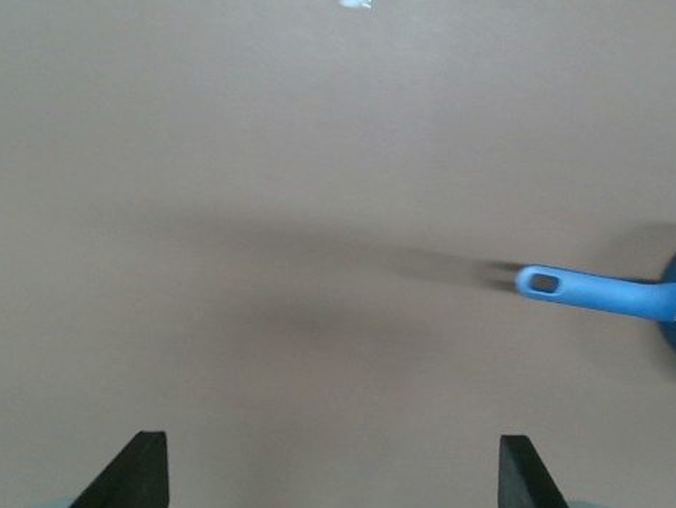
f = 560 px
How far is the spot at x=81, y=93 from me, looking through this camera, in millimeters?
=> 534
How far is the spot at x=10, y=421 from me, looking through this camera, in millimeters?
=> 630
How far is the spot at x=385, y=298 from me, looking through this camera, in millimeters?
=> 575
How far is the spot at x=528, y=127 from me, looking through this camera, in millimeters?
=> 524
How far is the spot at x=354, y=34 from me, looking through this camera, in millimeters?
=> 509
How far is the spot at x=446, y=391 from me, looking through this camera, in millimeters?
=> 600
